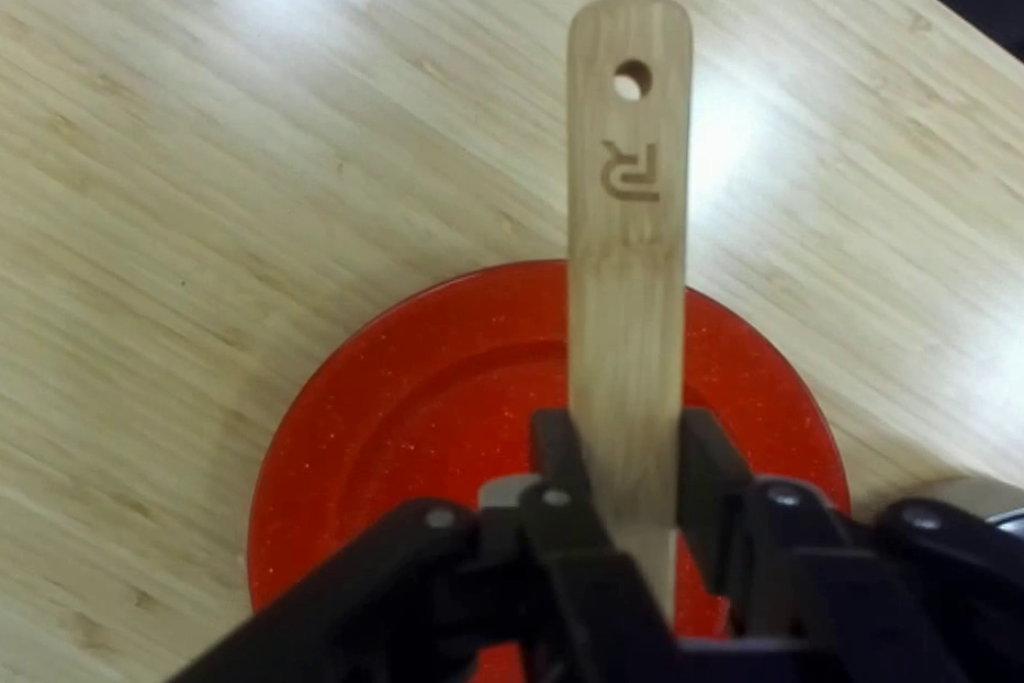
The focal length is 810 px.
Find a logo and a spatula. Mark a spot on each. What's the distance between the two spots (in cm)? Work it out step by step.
Logo: pixel (630, 172), depth ≈ 15.2 cm
Spatula: pixel (626, 331), depth ≈ 15.6 cm
Difference in the image plane ≈ 3.0 cm
Depth difference = 15.6 − 15.2 = 0.4 cm
Distance = √(difference in the image plane² + depth difference²) = √(3.0² + 0.4²) = 3.0 cm
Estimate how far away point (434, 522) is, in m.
0.12
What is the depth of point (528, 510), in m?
0.12
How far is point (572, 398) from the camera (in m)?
0.16
